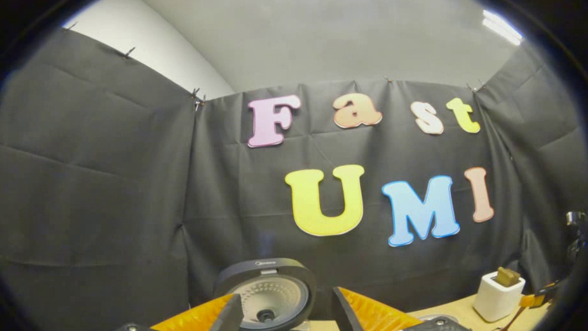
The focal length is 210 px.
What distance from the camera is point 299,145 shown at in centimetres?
99.9

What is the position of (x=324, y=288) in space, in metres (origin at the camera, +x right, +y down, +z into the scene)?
(0.129, 0.558, 0.685)

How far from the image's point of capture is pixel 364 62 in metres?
2.38

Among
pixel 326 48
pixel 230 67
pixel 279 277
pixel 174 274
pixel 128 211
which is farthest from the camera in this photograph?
pixel 230 67

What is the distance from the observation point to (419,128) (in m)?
0.91

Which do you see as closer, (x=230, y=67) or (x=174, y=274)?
(x=174, y=274)

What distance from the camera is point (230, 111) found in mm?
1206

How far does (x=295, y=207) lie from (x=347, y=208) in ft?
0.72

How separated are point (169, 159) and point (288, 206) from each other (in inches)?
26.97

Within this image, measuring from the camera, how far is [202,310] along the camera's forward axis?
97mm

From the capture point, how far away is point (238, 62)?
9.384ft

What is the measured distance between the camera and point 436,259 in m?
0.63

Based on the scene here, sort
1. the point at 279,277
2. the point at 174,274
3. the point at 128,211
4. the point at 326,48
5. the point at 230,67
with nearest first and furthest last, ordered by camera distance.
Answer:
the point at 279,277, the point at 128,211, the point at 174,274, the point at 326,48, the point at 230,67

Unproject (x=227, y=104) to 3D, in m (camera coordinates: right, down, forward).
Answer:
(-0.428, -0.463, 1.242)

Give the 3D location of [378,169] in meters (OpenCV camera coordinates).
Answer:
(0.377, 0.012, 0.859)

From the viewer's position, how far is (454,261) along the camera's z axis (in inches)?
23.53

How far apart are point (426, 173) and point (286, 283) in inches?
31.21

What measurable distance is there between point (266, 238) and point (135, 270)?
605 millimetres

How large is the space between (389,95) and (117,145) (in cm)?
141.4

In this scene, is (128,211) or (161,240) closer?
(128,211)

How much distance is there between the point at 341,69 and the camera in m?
2.62

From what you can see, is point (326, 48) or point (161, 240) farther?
point (326, 48)

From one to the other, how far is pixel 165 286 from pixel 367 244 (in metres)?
0.91
